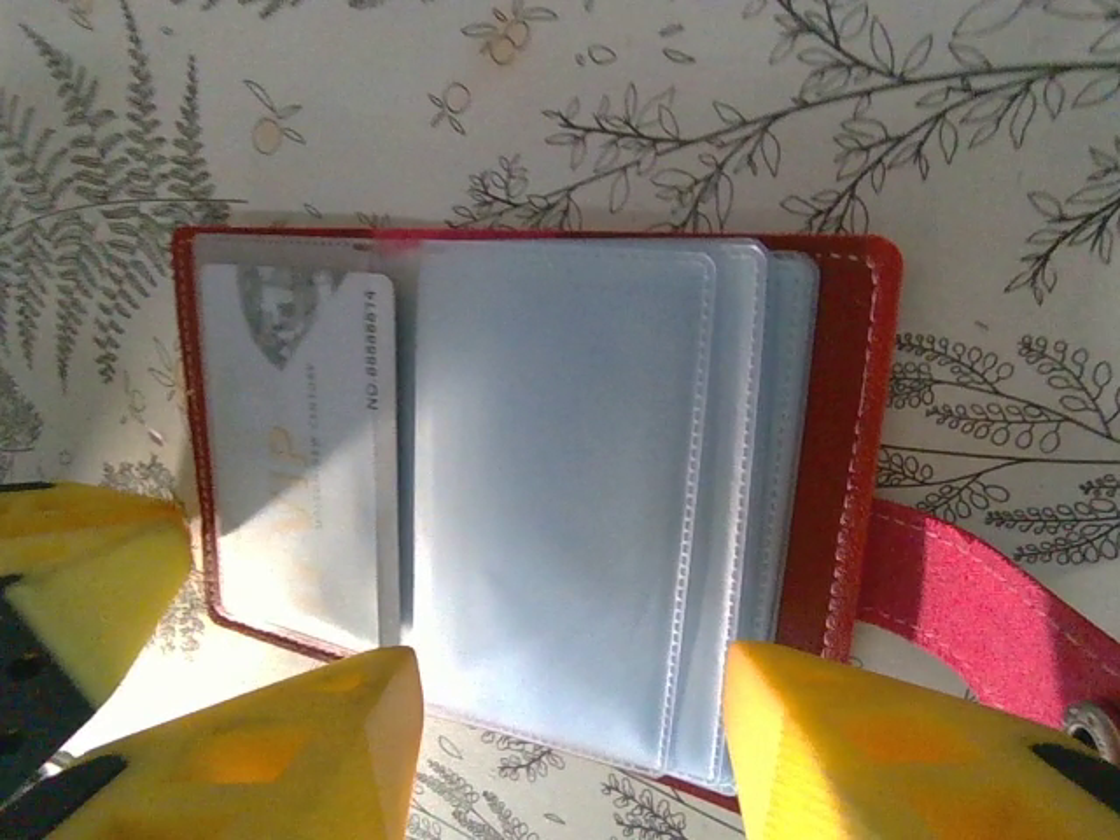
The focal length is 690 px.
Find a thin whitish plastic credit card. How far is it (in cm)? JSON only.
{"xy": [298, 340], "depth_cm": 14.7}
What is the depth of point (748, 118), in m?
0.111
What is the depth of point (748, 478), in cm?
11.0
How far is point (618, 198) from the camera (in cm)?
12.2
